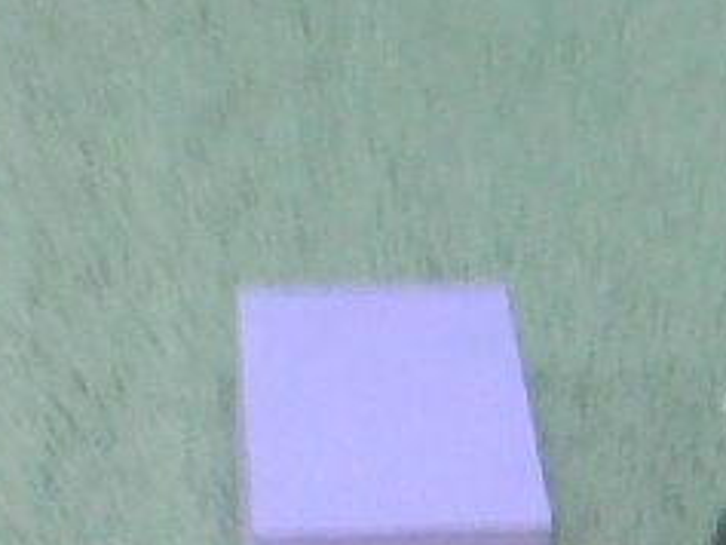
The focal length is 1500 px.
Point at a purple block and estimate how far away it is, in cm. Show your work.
Location: (396, 494)
Endpoints: (244, 478), (541, 467)
Apparent span = √((541 − 244)² + (478 − 467)²) = 297 px
Real span ≈ 6.0 cm
Depth = focal length × real span ÷ apparent span = 1500 × 6.0 ÷ 297 = 30.3 cm
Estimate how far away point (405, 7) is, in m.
0.48
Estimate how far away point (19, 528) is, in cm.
35.6
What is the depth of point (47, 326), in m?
0.39
